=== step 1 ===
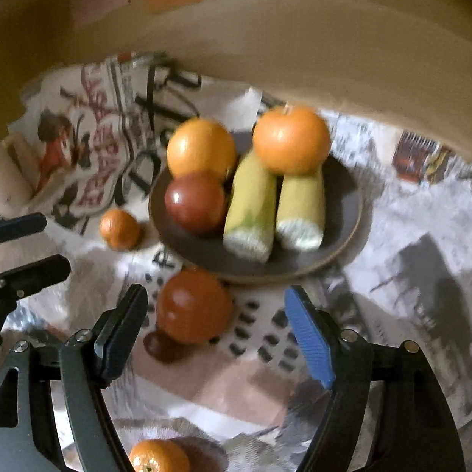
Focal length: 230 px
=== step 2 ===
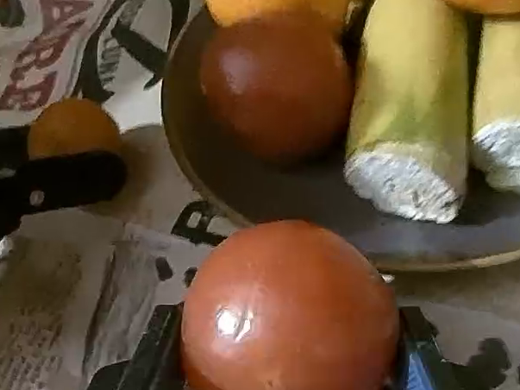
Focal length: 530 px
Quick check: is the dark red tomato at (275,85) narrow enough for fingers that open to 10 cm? yes
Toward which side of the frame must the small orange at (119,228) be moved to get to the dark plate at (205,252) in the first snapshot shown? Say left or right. right
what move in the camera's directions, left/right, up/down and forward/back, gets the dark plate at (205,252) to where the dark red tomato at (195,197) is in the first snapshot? 0.7 cm to the left, then 4.0 cm up, then 1.0 cm back
